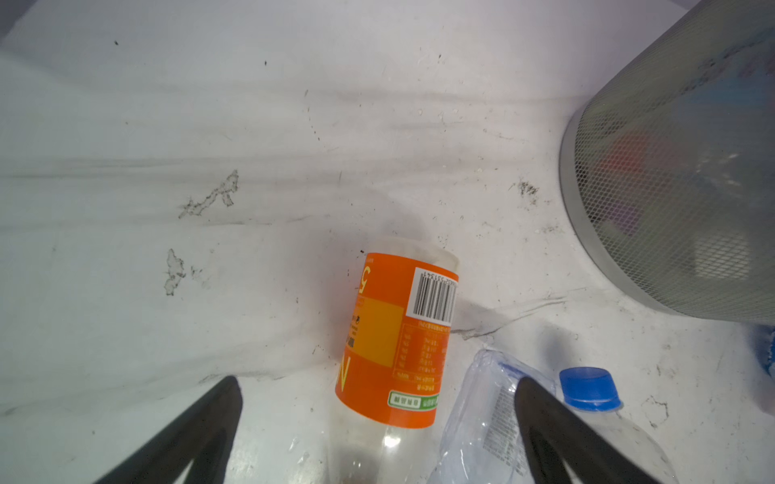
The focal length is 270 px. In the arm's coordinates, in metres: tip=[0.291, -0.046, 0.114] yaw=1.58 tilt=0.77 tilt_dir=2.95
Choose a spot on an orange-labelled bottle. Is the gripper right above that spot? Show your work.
Orange-labelled bottle: pixel (393, 335)
Where the gripper would land: (365, 371)
Error right in the image ≈ 0.014 m
Error up in the image ≈ 0.016 m
Image right, in the arm's axes = (cos(yaw), sin(yaw)) = (cos(1.58), sin(1.58)) = (-0.009, 1.000)
Image up, in the arm's axes = (-sin(yaw), cos(yaw)) = (-1.000, -0.009)
Move = error right · image right + error up · image up = 0.014 · (-0.009, 1.000) + 0.016 · (-1.000, -0.009) = (-0.016, 0.014) m
Target = tip + move = (0.291, -0.046) + (-0.016, 0.014) = (0.275, -0.032) m
Length of the move = √((-0.016)² + 0.014²) = 0.021 m
Lined up (within 0.02 m)? 0.021 ≥ 0.02, so no
